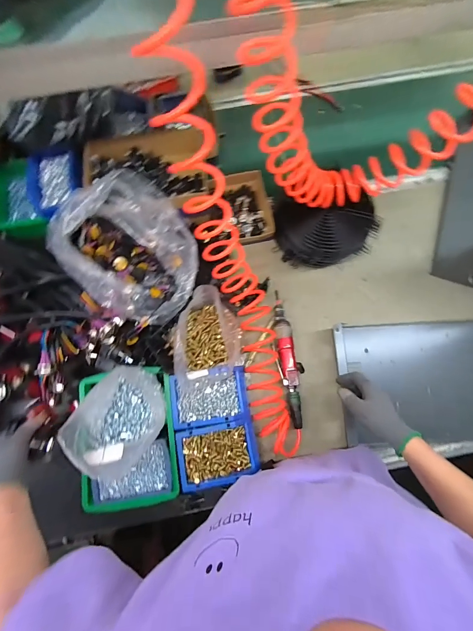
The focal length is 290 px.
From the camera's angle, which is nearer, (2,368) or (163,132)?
(2,368)

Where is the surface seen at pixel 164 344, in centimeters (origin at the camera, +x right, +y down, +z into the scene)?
(-15.1, 6.2, 61.8)

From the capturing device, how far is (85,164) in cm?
64.9

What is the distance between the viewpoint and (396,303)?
28.21 inches

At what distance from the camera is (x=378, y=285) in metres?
0.717

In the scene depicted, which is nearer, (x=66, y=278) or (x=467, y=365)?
(x=66, y=278)

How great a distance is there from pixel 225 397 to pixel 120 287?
313mm

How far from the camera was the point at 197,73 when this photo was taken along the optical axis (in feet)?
1.070

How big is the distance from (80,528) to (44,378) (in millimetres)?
317

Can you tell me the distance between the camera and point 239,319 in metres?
0.644

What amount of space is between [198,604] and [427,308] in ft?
2.404

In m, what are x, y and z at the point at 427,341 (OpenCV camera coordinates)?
(0.437, 0.058, 0.671)

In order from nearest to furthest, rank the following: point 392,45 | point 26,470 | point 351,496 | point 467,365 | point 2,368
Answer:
1. point 351,496
2. point 26,470
3. point 2,368
4. point 467,365
5. point 392,45

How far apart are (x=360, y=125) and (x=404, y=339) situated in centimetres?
58.0

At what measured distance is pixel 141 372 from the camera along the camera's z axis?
0.581 m

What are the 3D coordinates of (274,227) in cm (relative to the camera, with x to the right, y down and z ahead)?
(9.3, -21.6, 71.8)

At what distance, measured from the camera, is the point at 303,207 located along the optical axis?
64.2 cm

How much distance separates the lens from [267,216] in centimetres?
72.6

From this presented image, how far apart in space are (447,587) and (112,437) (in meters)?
0.527

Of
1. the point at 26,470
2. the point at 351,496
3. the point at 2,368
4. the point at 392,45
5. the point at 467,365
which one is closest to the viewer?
the point at 351,496

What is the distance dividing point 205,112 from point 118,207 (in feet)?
1.253

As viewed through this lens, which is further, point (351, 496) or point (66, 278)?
point (66, 278)

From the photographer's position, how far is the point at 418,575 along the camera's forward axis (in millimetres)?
215
